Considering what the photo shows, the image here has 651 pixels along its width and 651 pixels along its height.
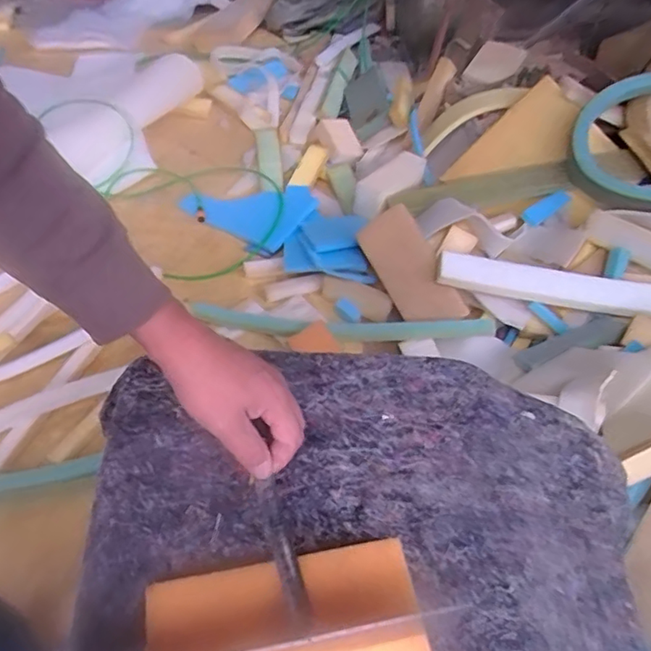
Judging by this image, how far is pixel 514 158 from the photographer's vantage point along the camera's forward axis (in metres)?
1.666

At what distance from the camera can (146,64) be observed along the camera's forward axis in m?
2.618

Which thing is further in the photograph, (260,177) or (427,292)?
(260,177)

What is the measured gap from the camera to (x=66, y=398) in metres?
1.254

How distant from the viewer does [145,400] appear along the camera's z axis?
0.573 m

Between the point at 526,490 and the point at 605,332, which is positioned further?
the point at 605,332

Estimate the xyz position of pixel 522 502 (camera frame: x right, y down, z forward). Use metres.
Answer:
(0.178, 0.160, 0.511)

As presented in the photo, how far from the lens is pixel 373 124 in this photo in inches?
82.03

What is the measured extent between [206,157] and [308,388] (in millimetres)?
1682

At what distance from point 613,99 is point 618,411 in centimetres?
80.1

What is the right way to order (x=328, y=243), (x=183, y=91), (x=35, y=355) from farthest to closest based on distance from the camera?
(x=183, y=91) > (x=328, y=243) > (x=35, y=355)

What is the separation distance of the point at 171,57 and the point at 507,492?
2581 millimetres

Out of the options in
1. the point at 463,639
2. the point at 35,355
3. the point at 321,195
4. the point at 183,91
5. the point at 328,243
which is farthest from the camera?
the point at 183,91

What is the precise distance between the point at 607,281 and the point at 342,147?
41.34 inches

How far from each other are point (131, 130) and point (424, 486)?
184.9 cm

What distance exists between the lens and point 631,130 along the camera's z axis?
4.516ft

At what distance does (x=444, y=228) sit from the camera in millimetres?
1493

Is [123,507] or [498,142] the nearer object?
[123,507]

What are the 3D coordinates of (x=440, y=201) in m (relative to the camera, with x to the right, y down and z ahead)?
(0.301, -0.323, 1.524)

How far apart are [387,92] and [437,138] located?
0.355m

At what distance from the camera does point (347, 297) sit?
1524mm

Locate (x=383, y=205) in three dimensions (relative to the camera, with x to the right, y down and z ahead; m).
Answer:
(0.164, -0.340, 1.647)

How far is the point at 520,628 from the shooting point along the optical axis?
43.9 centimetres
